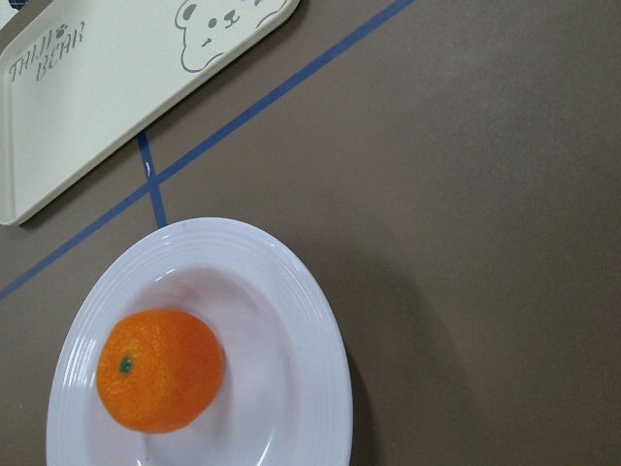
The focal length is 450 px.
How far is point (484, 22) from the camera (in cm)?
27.2
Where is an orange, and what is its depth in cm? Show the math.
Location: (160, 368)
Edge pixels: (145, 432), (175, 310)
Span in the image = √((175 - 145)² + (432 - 310)²) = 126 px
Actual span ≈ 6.9 cm
Depth = focal length × actual span / span in the image = 450 × 6.9 / 126 = 24.6 cm
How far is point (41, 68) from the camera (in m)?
0.516
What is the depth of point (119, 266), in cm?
31.0
